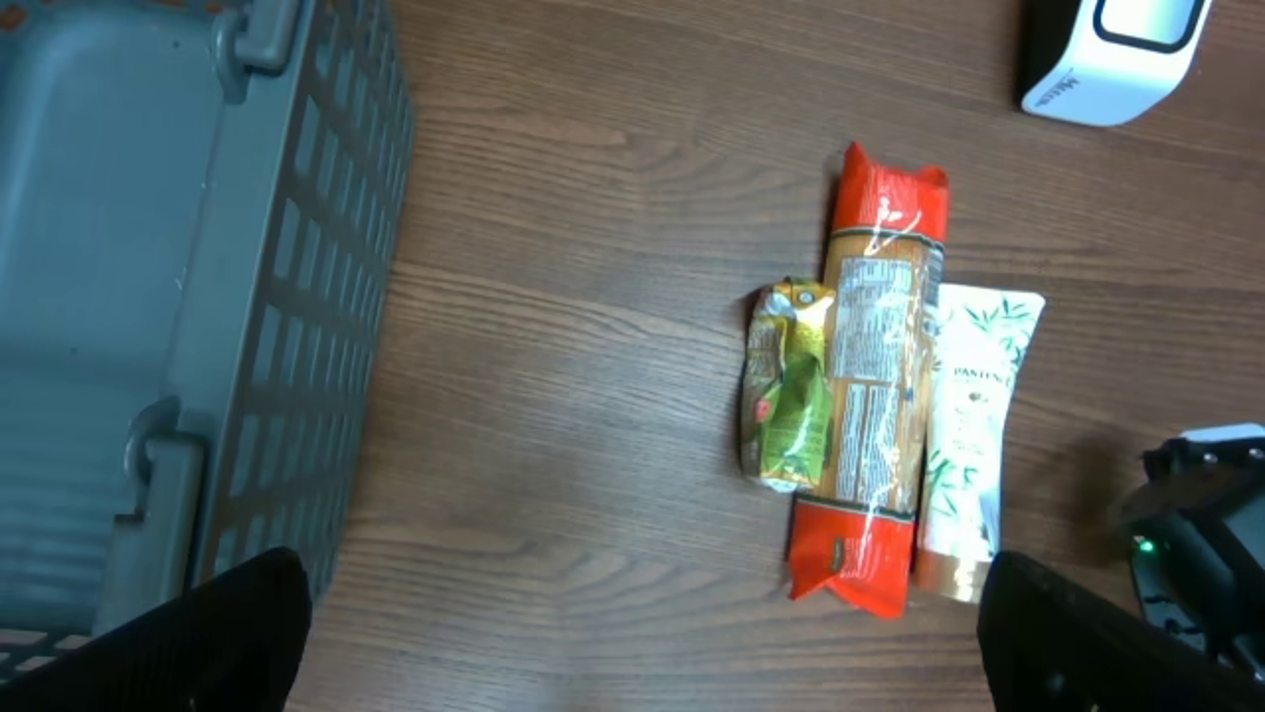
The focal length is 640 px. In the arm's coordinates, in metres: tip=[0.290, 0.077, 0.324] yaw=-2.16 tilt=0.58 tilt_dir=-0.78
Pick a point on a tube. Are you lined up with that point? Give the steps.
Tube: at (991, 317)
Going straight down, the gripper lands at: (570, 464)
Gap right in the picture ≈ 0.286 m
Gap up in the picture ≈ 0.102 m
Picture right, in the arm's axes = (cos(yaw), sin(yaw)) = (cos(-2.16), sin(-2.16)) = (-0.556, -0.831)
Picture up, in the arm's axes = (-sin(yaw), cos(yaw)) = (0.831, -0.556)
Move = gap right · picture right + gap up · picture up = 0.286 · (-0.556, -0.831) + 0.102 · (0.831, -0.556) = (-0.074, -0.294) m
New position = tip + move = (0.290, 0.077) + (-0.074, -0.294) = (0.216, -0.217) m
Distance to move = √((-0.074)² + (-0.294)²) = 0.303 m
Lined up (within 0.02 m)? 0.303 ≥ 0.02, so no
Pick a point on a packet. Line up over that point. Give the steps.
Packet: at (783, 376)
Going straight down, the gripper lands at: (570, 464)
Gap right in the picture ≈ 0.128 m
Gap up in the picture ≈ 0.057 m
Picture right, in the arm's axes = (cos(yaw), sin(yaw)) = (cos(-2.16), sin(-2.16)) = (-0.556, -0.831)
Picture up, in the arm's axes = (-sin(yaw), cos(yaw)) = (0.831, -0.556)
Move = gap right · picture right + gap up · picture up = 0.128 · (-0.556, -0.831) + 0.057 · (0.831, -0.556) = (-0.024, -0.138) m
New position = tip + move = (0.290, 0.077) + (-0.024, -0.138) = (0.266, -0.061) m
Distance to move = √((-0.024)² + (-0.138)²) = 0.140 m
Lined up before the move (within 0.02 m)? 0.140 ≥ 0.02, so no
